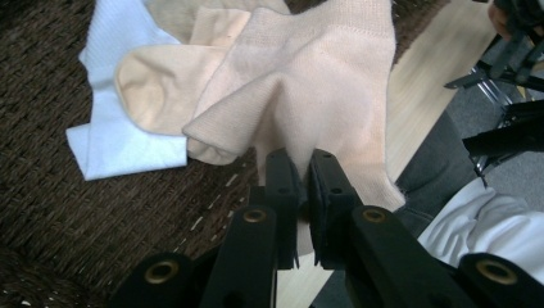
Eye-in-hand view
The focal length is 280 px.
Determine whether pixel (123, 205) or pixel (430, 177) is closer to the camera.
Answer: Between pixel (123, 205) and pixel (430, 177), the one closer to the camera is pixel (123, 205).
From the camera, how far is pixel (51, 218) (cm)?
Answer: Seen from the camera, pixel (51, 218) lies at a depth of 23.3 cm.
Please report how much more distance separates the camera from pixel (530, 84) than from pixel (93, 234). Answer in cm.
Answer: The front-to-back separation from pixel (93, 234) back to pixel (530, 84) is 91.9 cm.
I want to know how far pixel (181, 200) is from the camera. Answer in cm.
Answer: In camera coordinates, pixel (181, 200) has a depth of 26.4 cm.
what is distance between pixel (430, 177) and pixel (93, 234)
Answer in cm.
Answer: Straight-line distance, pixel (430, 177) to pixel (93, 234): 47.8 cm.
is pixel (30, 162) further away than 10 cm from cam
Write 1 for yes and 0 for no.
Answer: 1
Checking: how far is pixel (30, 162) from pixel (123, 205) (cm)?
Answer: In the real scene, pixel (30, 162) and pixel (123, 205) are separated by 8.1 cm, point to point.
